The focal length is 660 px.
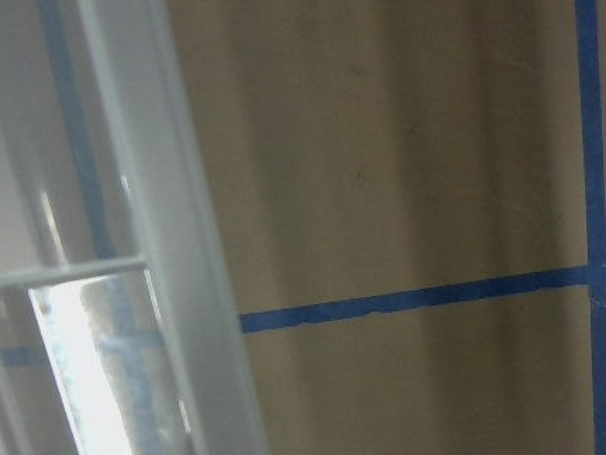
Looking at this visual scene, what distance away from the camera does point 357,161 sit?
30.7 cm

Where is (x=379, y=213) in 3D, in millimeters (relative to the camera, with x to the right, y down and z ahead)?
(37, -7, 312)

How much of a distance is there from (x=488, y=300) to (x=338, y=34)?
0.15 meters

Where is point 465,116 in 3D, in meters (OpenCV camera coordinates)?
(0.076, -0.052, 0.301)

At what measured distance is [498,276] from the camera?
31.9 cm

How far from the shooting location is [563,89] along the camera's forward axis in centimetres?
29.8

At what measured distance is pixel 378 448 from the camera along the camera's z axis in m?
0.34

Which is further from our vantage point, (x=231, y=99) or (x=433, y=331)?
(x=433, y=331)

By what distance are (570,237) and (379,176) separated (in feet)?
0.33

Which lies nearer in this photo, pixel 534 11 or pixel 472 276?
pixel 534 11

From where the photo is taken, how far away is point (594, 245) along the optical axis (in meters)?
0.32

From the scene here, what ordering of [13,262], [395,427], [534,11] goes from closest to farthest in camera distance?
[534,11]
[13,262]
[395,427]

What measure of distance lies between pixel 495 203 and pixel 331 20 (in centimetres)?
11.5

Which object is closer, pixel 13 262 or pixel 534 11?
pixel 534 11

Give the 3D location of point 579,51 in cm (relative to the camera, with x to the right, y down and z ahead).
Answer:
(12.7, -8.1, 29.4)

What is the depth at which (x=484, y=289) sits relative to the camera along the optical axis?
12.63 inches

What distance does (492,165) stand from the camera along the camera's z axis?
30.7 centimetres

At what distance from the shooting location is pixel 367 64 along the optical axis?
0.30 metres

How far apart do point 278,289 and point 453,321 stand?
3.51 inches

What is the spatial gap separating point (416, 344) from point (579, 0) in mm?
180

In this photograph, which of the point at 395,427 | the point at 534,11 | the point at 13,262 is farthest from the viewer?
the point at 395,427

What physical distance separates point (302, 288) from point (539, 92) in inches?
5.73

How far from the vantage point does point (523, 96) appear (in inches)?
11.77
